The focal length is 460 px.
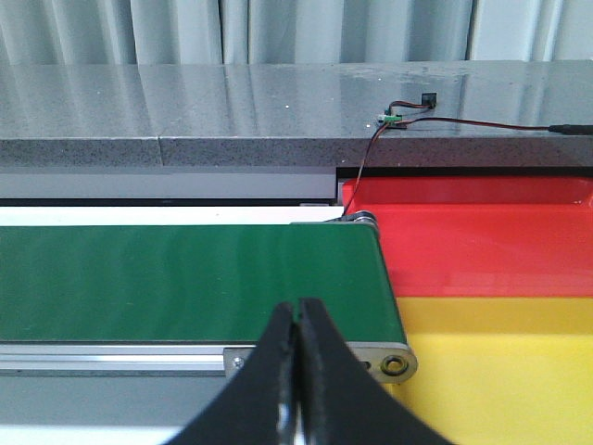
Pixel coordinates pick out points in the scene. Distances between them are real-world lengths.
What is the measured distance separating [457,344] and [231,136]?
0.348m

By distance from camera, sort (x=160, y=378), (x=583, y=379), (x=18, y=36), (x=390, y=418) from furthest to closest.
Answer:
(x=18, y=36)
(x=583, y=379)
(x=160, y=378)
(x=390, y=418)

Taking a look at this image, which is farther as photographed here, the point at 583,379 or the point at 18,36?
the point at 18,36

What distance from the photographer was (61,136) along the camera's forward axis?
1.888 feet

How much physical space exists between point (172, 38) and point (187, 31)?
5.9 centimetres

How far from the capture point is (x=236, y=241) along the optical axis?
15.01 inches

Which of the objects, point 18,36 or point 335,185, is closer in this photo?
point 335,185

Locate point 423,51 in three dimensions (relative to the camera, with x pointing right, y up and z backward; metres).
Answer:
(0.319, 0.392, -1.124)

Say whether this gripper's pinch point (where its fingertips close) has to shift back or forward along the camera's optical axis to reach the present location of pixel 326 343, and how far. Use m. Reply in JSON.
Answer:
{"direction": "back", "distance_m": 0.025}

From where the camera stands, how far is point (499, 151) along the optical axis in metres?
0.548

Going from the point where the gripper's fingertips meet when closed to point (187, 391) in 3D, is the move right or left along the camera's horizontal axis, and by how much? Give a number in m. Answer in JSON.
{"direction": "left", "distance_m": 0.071}

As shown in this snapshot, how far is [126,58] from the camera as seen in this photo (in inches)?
45.32

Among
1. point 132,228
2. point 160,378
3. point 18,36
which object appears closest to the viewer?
point 160,378

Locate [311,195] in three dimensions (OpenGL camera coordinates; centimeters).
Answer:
(2.4, 2.2, -60.8)

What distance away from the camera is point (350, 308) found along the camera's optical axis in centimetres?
30.1

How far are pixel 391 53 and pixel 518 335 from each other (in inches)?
35.62

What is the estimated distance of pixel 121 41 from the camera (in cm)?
113.0

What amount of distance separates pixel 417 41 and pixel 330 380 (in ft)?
3.821

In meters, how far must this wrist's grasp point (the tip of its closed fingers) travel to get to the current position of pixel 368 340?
0.167

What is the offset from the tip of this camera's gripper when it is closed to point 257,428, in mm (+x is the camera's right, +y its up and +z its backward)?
(-8, 1, 52)

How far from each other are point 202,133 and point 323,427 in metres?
0.545

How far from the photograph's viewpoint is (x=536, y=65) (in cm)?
102.1

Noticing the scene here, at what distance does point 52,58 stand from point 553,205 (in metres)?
1.207

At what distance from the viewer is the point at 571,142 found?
53.9 centimetres

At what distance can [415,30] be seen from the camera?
3.620 ft

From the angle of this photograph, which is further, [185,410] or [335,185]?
[335,185]

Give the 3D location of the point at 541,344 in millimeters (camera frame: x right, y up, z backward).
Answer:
(194, -104, -361)
